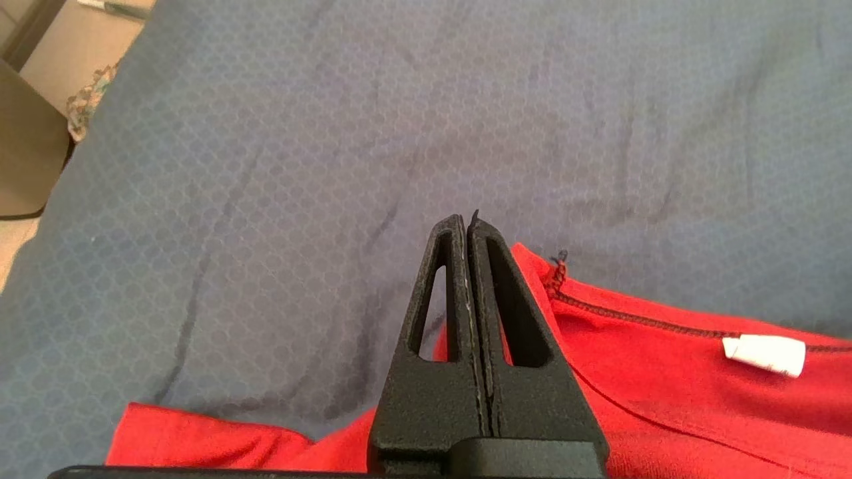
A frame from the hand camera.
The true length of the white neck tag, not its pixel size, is 3.3 cm.
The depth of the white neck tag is 16.9 cm.
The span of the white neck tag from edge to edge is 1.3 cm.
